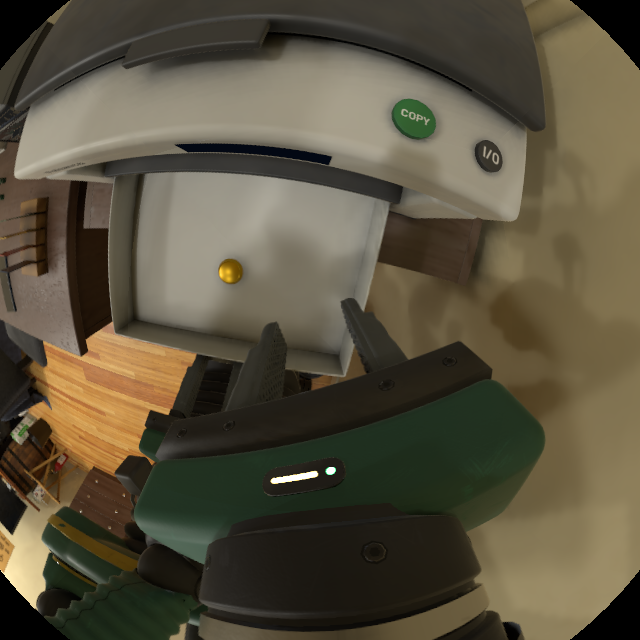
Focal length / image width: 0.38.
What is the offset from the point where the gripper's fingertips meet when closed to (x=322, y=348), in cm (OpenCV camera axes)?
(0.9, 3.4, 13.5)

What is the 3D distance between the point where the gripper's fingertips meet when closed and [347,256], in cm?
12.6

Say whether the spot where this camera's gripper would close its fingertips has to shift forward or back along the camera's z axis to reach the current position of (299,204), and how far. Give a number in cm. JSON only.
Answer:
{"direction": "forward", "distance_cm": 6.6}

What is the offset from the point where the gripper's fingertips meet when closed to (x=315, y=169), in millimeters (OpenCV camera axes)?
(1, -135, 1)

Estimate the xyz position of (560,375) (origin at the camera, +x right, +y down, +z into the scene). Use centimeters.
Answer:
(24.7, 5.7, 16.0)

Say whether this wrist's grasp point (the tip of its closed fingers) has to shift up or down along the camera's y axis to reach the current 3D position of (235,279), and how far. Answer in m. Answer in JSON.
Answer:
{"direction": "up", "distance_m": 0.051}

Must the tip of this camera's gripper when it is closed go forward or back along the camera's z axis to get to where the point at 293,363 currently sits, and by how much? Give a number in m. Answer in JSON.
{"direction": "forward", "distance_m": 0.099}

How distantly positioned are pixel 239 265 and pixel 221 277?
0.026 metres

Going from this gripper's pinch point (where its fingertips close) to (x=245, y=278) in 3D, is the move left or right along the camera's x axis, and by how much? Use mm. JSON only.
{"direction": "left", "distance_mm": 83}

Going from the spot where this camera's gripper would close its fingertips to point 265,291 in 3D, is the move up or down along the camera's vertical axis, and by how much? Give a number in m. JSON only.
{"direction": "up", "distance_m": 0.038}

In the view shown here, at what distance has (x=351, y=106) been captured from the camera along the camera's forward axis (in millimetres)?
86

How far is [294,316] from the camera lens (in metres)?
0.301

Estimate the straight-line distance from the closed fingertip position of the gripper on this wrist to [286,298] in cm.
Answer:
11.6

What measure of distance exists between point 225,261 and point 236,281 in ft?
0.090

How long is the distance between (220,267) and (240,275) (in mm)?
26

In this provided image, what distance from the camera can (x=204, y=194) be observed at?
0.238 meters

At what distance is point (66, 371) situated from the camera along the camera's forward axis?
112.8 centimetres

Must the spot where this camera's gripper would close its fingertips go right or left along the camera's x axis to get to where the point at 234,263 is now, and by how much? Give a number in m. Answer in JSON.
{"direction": "left", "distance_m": 0.093}

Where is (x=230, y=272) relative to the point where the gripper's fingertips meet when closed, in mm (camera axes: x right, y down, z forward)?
(-99, -59, 83)

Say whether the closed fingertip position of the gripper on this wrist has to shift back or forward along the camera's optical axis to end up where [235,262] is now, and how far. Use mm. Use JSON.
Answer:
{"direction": "forward", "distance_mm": 81}
